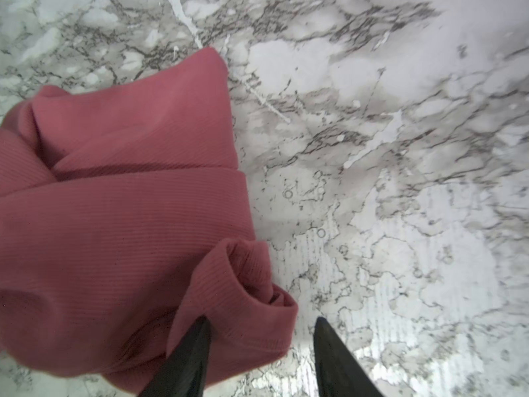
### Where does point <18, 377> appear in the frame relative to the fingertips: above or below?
below

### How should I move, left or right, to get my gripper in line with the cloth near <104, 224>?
left

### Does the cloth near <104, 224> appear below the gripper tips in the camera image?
no

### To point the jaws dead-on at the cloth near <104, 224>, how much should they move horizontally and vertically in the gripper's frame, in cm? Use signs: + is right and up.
[-6.3, 3.9]

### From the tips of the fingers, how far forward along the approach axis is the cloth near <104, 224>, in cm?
1.8

